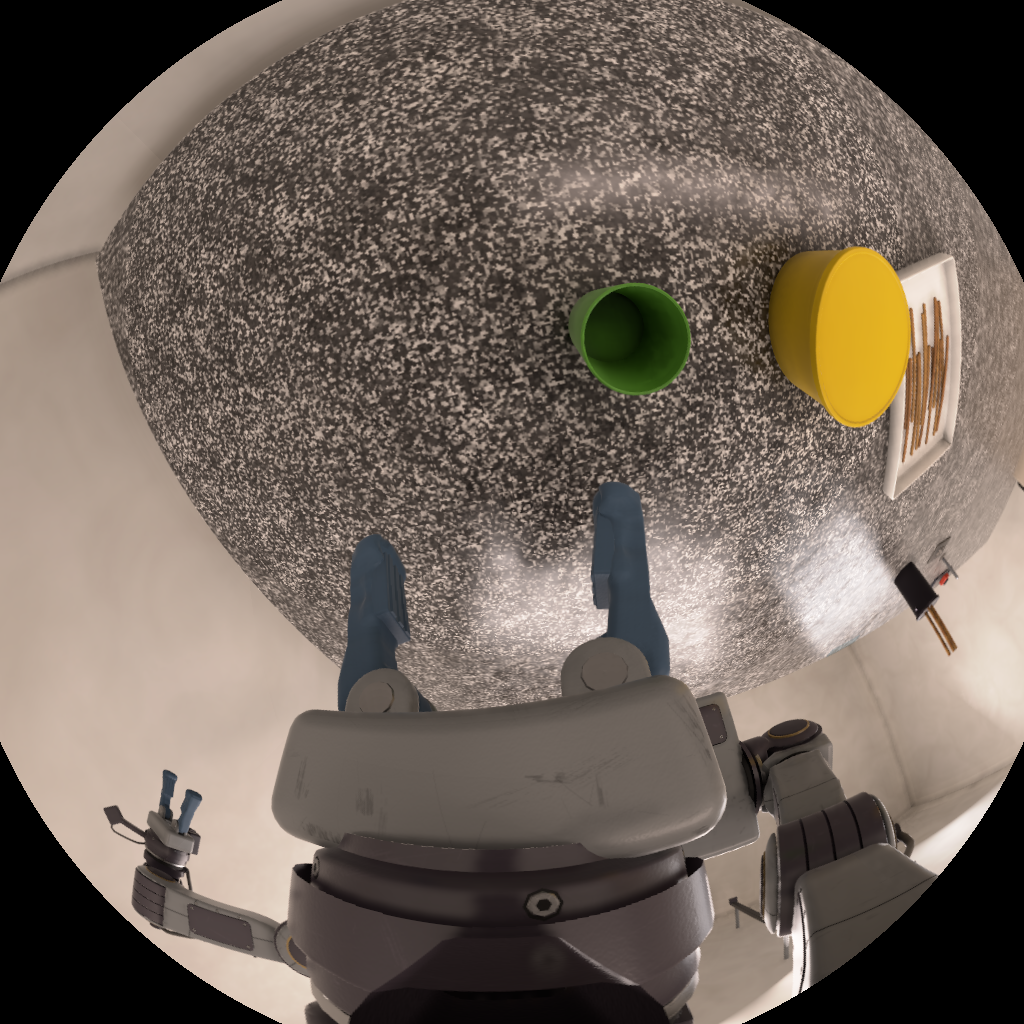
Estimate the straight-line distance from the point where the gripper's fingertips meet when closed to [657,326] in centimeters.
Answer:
25.0

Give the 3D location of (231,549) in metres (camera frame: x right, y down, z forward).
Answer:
(-0.530, 0.071, 0.483)

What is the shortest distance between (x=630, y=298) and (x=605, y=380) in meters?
0.107

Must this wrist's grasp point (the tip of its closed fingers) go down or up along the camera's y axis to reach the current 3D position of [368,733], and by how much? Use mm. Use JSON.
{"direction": "down", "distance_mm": 28}

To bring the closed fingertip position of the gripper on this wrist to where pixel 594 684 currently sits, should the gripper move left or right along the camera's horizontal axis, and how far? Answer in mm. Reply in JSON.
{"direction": "right", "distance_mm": 23}

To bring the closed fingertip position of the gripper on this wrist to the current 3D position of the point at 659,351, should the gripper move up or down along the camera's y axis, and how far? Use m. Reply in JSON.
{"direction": "up", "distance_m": 0.146}

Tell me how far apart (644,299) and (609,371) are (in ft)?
0.241

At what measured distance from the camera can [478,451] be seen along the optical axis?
37.2 cm

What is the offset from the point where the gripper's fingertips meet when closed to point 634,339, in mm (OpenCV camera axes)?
(126, -174, 161)

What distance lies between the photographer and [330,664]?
1000mm

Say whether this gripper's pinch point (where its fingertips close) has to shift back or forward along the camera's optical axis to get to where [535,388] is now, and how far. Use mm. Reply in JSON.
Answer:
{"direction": "forward", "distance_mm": 205}

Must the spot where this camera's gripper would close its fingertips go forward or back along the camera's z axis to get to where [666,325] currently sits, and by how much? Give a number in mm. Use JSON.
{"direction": "forward", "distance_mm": 107}

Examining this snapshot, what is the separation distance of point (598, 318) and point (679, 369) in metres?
0.102

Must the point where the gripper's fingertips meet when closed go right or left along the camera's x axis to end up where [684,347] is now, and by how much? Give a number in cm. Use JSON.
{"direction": "right", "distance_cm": 13.8}

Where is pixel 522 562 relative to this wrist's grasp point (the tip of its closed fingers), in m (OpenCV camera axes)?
(0.022, 0.064, 0.354)

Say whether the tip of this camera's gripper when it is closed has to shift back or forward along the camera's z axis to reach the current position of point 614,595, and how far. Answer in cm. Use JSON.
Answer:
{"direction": "back", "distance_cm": 4.4}

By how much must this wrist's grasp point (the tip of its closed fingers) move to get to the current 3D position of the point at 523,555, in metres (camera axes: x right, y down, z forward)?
(0.023, 0.053, 0.346)

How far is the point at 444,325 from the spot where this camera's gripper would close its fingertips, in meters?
0.256

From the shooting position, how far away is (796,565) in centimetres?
49.5

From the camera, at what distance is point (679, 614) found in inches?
22.23
